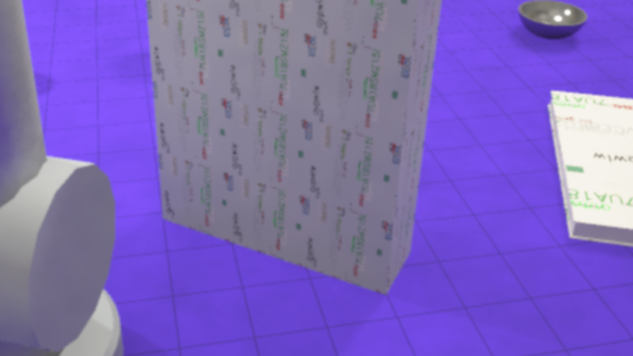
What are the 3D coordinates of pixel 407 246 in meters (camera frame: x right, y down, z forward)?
(0.072, 0.054, 0.636)

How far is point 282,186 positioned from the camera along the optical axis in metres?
0.599

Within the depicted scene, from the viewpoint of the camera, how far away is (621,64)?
0.963m

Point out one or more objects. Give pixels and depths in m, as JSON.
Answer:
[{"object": "box", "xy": [293, 42], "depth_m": 0.529}, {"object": "bowl", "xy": [552, 16], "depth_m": 1.051}]

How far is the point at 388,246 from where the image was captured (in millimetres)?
584

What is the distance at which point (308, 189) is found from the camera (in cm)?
58.9

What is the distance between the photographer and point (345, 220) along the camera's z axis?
1.933 feet

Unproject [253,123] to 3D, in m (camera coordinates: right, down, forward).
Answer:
(-0.046, -0.040, 0.579)

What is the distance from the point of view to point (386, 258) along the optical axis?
591 millimetres

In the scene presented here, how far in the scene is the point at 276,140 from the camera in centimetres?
57.8

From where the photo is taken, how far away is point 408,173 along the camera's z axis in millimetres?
574
